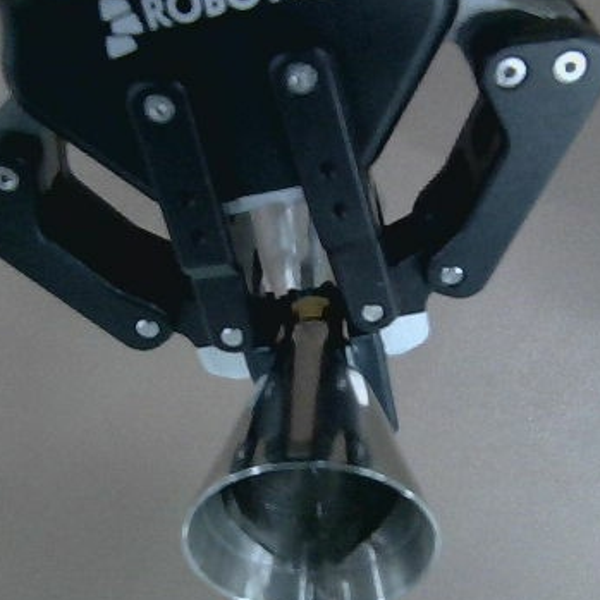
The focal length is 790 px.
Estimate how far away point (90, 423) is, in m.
0.386
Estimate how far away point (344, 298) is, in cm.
16.3
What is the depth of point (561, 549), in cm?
42.3
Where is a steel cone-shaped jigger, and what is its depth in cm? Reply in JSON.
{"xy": [312, 520], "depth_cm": 17.7}
